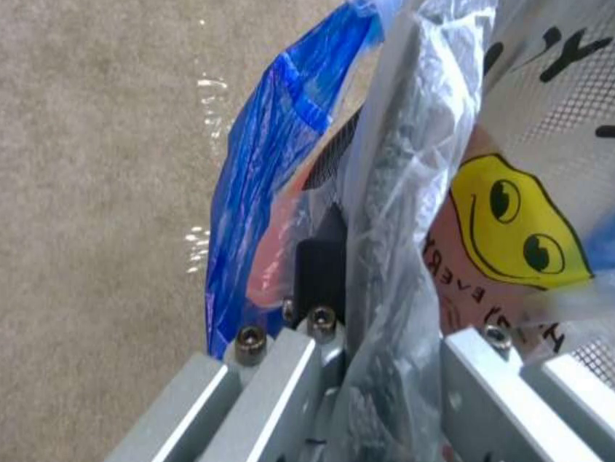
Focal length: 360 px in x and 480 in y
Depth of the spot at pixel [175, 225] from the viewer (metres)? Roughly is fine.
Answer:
0.45m
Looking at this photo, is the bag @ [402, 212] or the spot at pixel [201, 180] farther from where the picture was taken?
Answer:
the spot at pixel [201, 180]
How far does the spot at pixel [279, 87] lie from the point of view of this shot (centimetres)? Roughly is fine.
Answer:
15cm
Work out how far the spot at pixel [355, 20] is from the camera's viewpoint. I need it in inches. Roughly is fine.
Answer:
6in
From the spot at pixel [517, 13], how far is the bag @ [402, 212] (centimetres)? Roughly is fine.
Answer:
13cm
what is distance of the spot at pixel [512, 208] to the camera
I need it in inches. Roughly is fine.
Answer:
8in
